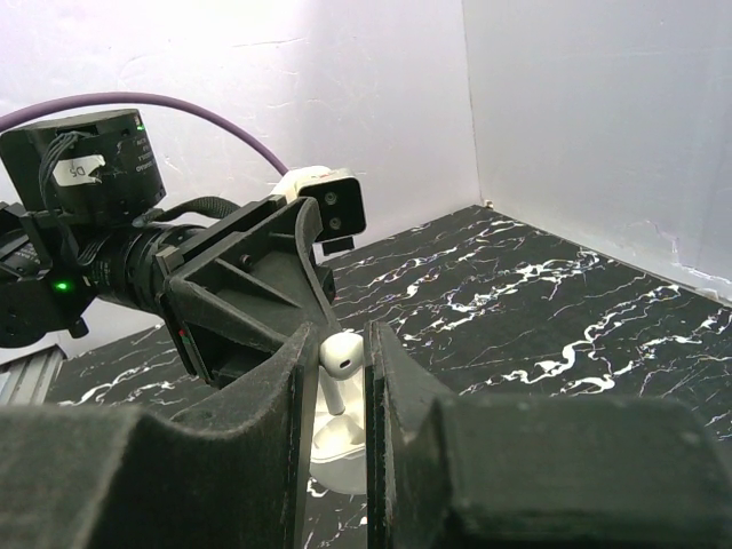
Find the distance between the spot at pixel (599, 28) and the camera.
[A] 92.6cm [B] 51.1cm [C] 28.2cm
[B] 51.1cm
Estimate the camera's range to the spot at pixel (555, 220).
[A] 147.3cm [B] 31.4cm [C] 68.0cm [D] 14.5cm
[C] 68.0cm
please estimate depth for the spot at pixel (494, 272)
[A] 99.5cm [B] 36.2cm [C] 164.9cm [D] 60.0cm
[D] 60.0cm
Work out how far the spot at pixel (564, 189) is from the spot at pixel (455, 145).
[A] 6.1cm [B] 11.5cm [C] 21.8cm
[C] 21.8cm
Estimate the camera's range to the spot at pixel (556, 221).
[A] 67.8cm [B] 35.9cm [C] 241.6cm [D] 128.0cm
[A] 67.8cm
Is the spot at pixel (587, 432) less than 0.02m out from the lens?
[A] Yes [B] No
[B] No
